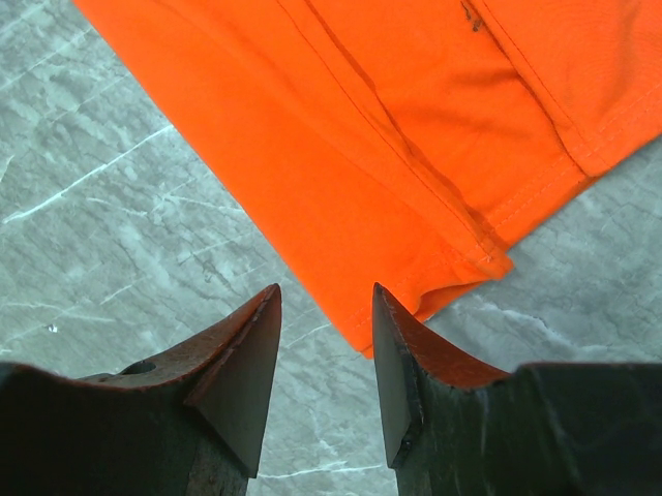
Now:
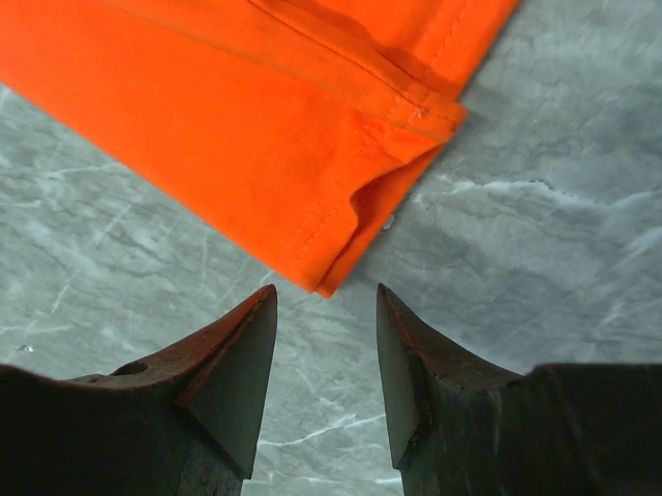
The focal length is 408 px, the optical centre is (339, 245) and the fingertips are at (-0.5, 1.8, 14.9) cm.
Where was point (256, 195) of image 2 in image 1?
[345, 269]
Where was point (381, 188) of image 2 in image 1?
[440, 293]
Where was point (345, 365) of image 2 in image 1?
[354, 416]
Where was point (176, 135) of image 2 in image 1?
[301, 209]
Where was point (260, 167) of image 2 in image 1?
[357, 251]
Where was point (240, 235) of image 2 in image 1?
[321, 293]
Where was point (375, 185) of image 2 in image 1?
[439, 291]
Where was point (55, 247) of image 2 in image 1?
[138, 251]
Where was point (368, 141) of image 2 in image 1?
[444, 261]
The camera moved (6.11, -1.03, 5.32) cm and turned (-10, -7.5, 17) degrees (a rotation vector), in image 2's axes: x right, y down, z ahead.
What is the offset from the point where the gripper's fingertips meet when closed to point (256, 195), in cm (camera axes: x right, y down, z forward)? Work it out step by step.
Same point in image 1: (345, 269)
Lens distortion: small
Without the rotation = (345, 269) rotated by (10, 7.5, -17) degrees = (395, 188)
Shift in x = 395 - 256 = 139 px
Pixels from centre = 395 - 339 = 56 px
Depth = (focal length × move right - pixels from centre × move ahead) / shift = (408 × 6.11 - 56 × 5.32) / 139 = (2492.88 - 297.92) / 139 = 2194.96 / 139 = 15.8 cm
Right of the camera = (x - centre x) × depth / focal length = (256 - 339) × 15.8 / 408 = -3.2 cm
Down from the camera = (y - centre y) × depth / focal length = (195 - 245) × 15.8 / 408 = -1.9 cm
Offset = (right, down, depth) - fingertips = (-3.2, -1.9, 15.8) - (-0.5, 1.8, 14.9) = (-2.7, -3.7, 0.9) cm
Is that point where the fingertips would close? no
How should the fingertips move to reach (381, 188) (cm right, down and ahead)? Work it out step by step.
Same point in image 1: (440, 293)
Lens distortion: small
Without the rotation = (440, 293) rotated by (10, 7.5, -17) degrees = (498, 182)
Shift in x = 498 - 381 = 117 px
Pixels from centre = 498 - 339 = 159 px
Depth = (focal length × move right - pixels from centre × move ahead) / shift = (408 × 6.11 - 159 × 5.32) / 117 = (2492.88 - 845.88) / 117 = 1647 / 117 = 14.1 cm
Right of the camera = (x - centre x) × depth / focal length = (381 - 339) × 14.1 / 408 = 1.5 cm
Down from the camera = (y - centre y) × depth / focal length = (188 - 245) × 14.1 / 408 = -2.0 cm
Offset = (right, down, depth) - fingertips = (1.5, -2.0, 14.1) - (-0.5, 1.8, 14.9) = (2.0, -3.8, -0.8) cm
Is that point where the fingertips would close? no
